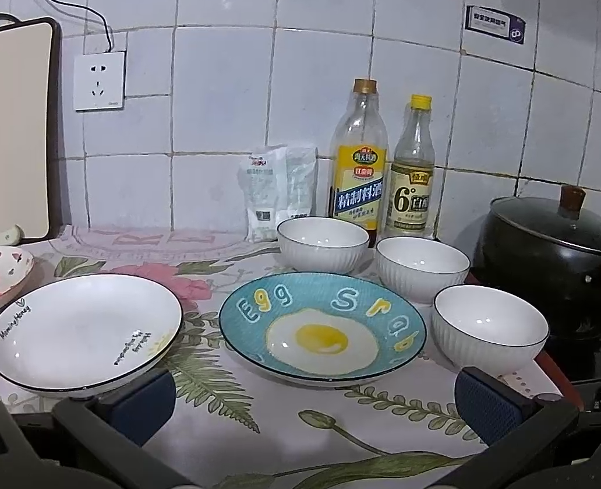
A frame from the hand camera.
[request] Give me the depth of the black lidded pot at <559, 255>. Give it in mm. Leave out the unit.
[reply] 481
[request] Work out how far the blue egg plate at <322, 328> is from the black lidded pot at <559, 255>. Give it in mm. Leave out the unit.
[reply] 319
[request] how far away is the white black-rimmed plate at <85, 331> from the camera in this shot
Give it in mm. Leave out the unit.
[reply] 398
[request] Would you say the bag at <277, 191> is behind the blue egg plate at <322, 328>, depth-wise, from the camera's view? Return a boolean.
[reply] true
[request] Guess how far pixel <228, 280> is from the lens. Give it in mm. Leave out the unit.
[reply] 546
[request] Of the two, pixel <225, 271> and pixel <508, 334>, which one is farther back?
[reply] pixel <225, 271>
